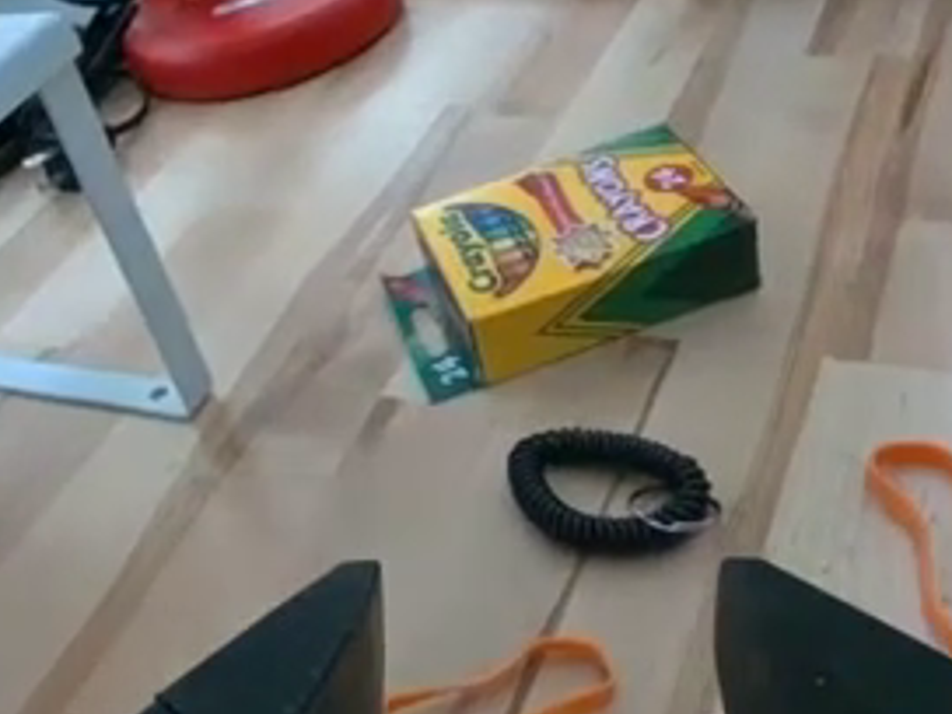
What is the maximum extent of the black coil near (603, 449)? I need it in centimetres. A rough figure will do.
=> 6 centimetres
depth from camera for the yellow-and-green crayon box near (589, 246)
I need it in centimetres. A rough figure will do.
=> 36 centimetres
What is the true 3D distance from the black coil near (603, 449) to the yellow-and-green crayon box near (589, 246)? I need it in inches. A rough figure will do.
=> 3 inches
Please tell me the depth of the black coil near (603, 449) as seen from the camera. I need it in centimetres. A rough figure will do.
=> 32 centimetres
